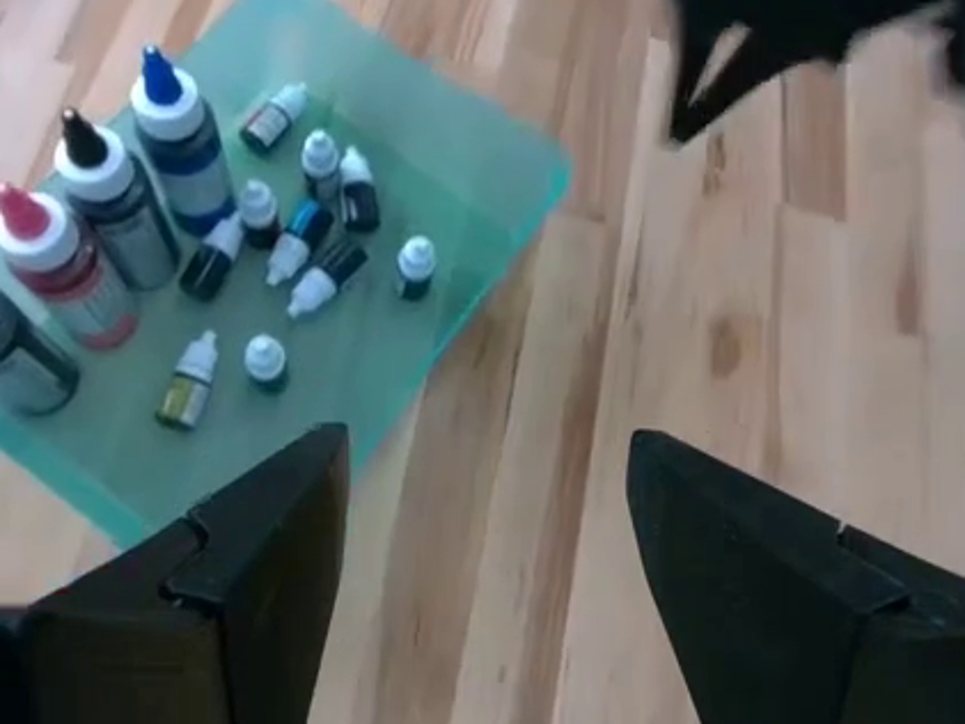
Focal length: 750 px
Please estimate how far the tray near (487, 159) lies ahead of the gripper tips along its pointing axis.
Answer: Roughly 30.8 centimeters.
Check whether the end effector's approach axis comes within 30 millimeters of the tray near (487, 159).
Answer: yes
